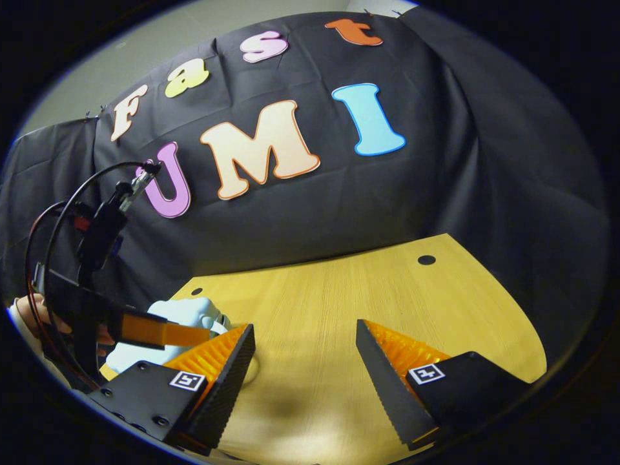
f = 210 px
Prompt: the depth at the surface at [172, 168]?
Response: Roughly 24.4 inches

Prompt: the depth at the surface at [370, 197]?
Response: Roughly 25.6 inches

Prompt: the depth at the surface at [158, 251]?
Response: Roughly 31.0 inches

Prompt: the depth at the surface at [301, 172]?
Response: Roughly 25.2 inches

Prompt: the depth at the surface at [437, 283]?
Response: Roughly 17.3 inches

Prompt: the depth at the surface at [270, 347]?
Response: Roughly 15.7 inches

